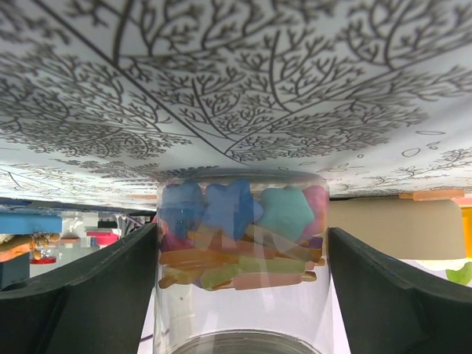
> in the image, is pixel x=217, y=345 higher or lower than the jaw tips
Lower
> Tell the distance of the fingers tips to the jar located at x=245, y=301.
Around 4.4cm
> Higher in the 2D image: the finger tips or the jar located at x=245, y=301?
The finger tips
